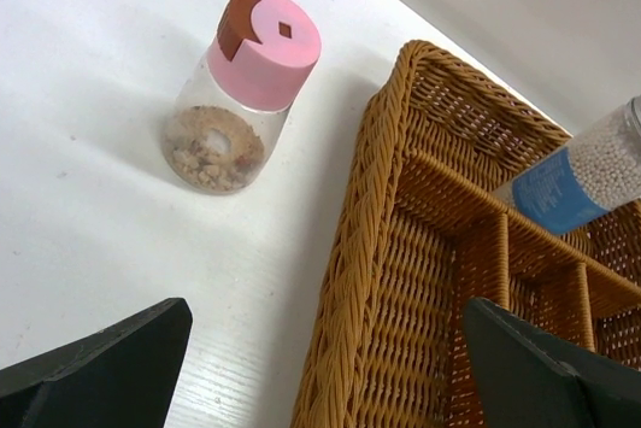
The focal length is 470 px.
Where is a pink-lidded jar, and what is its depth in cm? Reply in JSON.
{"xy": [246, 88], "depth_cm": 22.2}
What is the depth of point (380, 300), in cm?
31.5
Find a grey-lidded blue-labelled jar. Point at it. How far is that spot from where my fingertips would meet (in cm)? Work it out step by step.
Where the fingertips would meet: pixel (324, 309), depth ≈ 14.9 cm
Grey-lidded blue-labelled jar: pixel (601, 160), depth ≈ 30.8 cm
Ahead = object depth − fingertip depth = 30.8 − 14.9 = 15.9 cm
Right of the fingertips ≈ 17.8 cm
Down from the fingertips ≈ -8.0 cm
Straight-line distance = √(ahead² + right² + down²) = √(15.9² + 17.8² + (-8.0)²) = 25.2 cm
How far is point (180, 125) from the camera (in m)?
0.26
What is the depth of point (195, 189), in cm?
28.4
